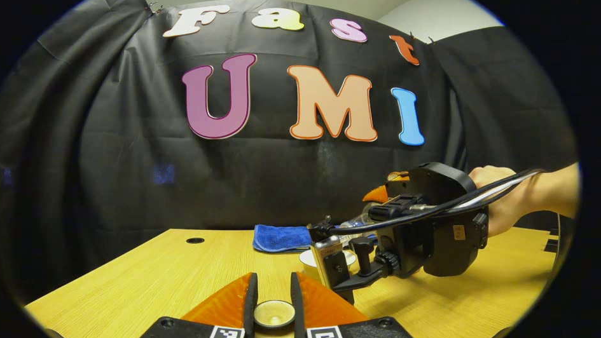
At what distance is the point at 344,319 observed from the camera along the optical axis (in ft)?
0.248

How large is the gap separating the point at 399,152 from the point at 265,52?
66.3cm

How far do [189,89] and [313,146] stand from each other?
48.0cm

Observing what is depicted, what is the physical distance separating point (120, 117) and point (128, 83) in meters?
0.163

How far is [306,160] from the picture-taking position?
0.662m

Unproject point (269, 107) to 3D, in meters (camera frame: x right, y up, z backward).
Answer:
(-0.094, 0.229, -0.631)

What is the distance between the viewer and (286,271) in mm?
329

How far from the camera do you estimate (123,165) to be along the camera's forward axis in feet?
1.586

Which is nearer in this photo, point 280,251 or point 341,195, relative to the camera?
point 280,251

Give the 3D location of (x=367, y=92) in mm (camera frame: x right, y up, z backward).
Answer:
(269, 341, -716)

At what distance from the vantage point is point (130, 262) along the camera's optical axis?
25.9 cm

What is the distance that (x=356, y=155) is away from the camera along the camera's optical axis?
2.294 ft

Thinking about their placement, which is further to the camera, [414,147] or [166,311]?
[414,147]

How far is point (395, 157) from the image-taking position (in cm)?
73.6

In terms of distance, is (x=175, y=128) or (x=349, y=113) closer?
(x=175, y=128)

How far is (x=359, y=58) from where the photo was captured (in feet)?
2.411

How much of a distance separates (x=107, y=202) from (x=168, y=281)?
0.470 metres

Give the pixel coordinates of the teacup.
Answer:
(309, 258)
